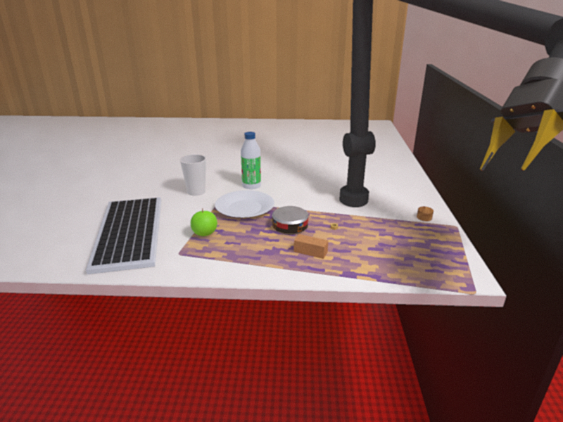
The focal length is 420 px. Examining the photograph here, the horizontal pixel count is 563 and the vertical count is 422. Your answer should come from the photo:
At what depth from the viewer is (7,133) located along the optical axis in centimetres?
162.9

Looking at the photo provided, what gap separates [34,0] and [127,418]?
1631 mm

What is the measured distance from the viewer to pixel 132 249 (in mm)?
885

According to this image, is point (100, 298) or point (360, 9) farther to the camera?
point (100, 298)

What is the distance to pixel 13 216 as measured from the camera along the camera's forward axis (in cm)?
104.1

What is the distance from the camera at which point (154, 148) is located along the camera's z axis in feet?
4.84

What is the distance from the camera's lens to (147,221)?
3.233 feet

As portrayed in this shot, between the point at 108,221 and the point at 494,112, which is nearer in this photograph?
the point at 108,221

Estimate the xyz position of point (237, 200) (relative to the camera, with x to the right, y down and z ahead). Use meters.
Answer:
(-0.115, -0.027, 1.105)

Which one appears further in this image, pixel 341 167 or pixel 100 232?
pixel 341 167

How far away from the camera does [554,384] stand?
170.7 cm

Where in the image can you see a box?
(311, 246)

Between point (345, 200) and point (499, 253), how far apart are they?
403mm

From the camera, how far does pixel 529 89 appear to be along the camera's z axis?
23.66 inches

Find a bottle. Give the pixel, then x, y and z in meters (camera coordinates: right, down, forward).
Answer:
(250,162), at (-0.083, -0.131, 1.142)

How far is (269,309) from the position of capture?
82.64 inches

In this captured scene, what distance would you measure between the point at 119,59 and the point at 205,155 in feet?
2.16

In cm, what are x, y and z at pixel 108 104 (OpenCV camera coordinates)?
(-74.3, -45.7, 180.7)

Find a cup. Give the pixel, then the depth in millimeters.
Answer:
(194, 173), 1105 millimeters

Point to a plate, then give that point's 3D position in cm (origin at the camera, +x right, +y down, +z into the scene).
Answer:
(244, 203), at (-9.6, -1.9, 109.2)

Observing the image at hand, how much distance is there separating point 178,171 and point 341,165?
509 mm
